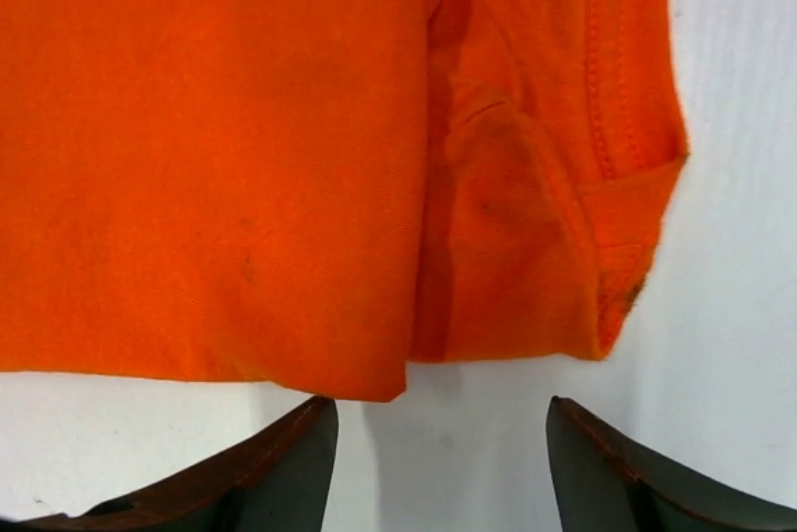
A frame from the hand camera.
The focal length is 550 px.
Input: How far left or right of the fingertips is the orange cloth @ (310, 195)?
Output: 3.0cm left
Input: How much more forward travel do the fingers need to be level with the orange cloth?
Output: 2.4cm
